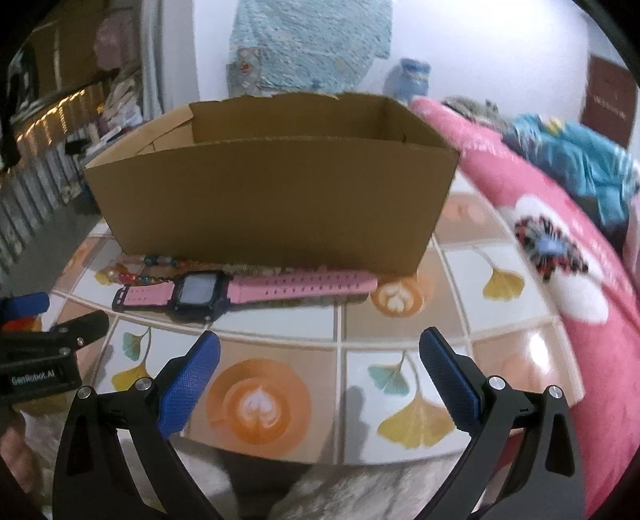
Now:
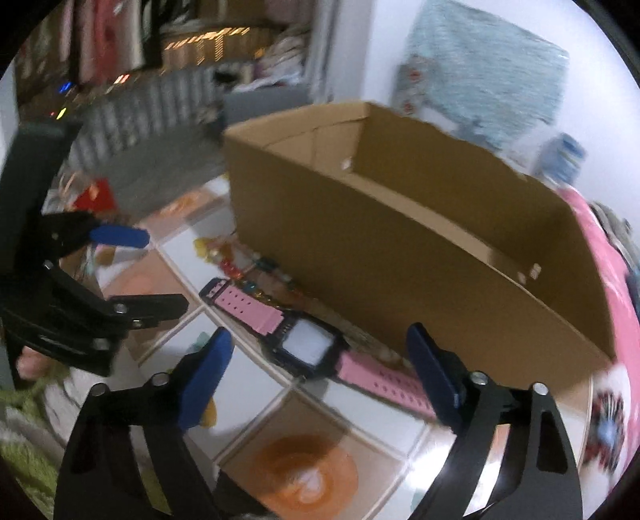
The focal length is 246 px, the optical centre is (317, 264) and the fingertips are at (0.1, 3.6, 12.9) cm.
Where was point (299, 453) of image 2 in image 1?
[237, 383]
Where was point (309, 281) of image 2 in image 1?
[188, 252]
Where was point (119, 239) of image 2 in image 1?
[37, 305]
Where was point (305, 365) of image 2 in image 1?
[201, 305]
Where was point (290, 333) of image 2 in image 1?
[182, 289]
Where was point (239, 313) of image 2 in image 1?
[143, 300]
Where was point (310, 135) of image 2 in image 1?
[150, 147]
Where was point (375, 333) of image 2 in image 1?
[253, 261]
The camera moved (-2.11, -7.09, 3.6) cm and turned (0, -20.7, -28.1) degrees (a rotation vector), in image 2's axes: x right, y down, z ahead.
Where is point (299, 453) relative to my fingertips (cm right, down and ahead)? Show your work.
Match in image 1: (237, 383)
Lens distortion: too large to triangulate
Depth ≈ 13.5 cm
Right of the camera ≈ -1.3 cm
Down from the camera ≈ 13.3 cm
Offset = (right, down, depth) - fingertips = (-1.3, 13.3, 13.5) - (0.1, 3.6, 12.9) = (-1.4, 9.7, 0.6) cm
Would closing now pinch that exact spot? no
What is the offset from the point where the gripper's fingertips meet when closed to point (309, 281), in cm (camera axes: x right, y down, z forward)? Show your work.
Match in image 1: (188, 252)
Lens distortion: too large to triangulate
Depth ≈ 20.9 cm
Right of the camera = (x - centre x) * depth / focal length = (309 - 317) * 20.9 / 246 = -0.7 cm
Down from the camera = (y - centre y) * depth / focal length = (281 - 264) * 20.9 / 246 = 1.4 cm
Offset = (right, down, depth) - fingertips = (-0.7, 1.4, 20.9) - (0.1, 3.6, 12.9) = (-0.8, -2.2, 8.0) cm
Would closing now pinch that exact spot? no
